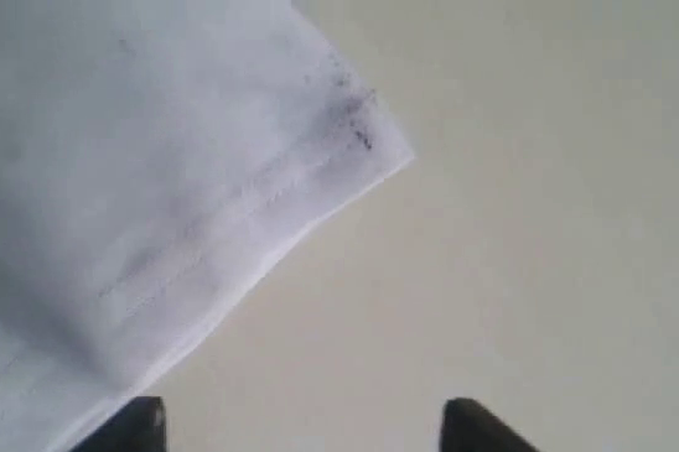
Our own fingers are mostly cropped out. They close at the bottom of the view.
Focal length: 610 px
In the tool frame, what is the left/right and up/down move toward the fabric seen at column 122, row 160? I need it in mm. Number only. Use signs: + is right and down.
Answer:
[-44, -45]
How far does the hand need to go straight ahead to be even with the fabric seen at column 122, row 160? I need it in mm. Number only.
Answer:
52
